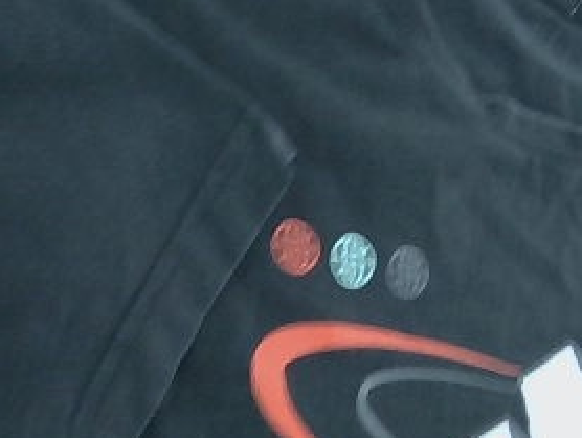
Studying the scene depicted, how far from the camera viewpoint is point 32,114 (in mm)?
285

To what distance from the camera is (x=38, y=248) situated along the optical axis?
273 millimetres

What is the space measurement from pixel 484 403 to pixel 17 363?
0.567 ft

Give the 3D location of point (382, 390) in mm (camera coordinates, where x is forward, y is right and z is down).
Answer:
(324, 31, 58)

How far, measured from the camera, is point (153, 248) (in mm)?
292

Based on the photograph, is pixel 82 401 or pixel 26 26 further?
pixel 26 26

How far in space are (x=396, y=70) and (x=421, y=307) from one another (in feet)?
0.286

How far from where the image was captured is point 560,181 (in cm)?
39.1

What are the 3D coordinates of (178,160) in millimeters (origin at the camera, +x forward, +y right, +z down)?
(305, -34, -18)

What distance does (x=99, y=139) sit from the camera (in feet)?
0.962

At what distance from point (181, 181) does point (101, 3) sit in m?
0.058

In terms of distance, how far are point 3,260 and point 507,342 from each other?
18.6 centimetres

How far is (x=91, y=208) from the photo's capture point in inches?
11.25

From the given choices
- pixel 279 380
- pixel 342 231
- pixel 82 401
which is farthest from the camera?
pixel 342 231

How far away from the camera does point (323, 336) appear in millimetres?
317

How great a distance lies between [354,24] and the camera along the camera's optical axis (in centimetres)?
35.4

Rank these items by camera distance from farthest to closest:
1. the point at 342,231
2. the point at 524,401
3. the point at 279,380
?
the point at 524,401 > the point at 342,231 > the point at 279,380

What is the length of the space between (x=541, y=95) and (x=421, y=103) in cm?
6.5

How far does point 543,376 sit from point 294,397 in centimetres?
11.1

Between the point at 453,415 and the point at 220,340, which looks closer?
the point at 220,340

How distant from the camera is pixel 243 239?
0.309 metres

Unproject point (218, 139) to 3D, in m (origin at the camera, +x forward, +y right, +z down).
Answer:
(0.314, -0.023, -0.025)

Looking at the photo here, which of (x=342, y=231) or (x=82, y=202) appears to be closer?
(x=82, y=202)
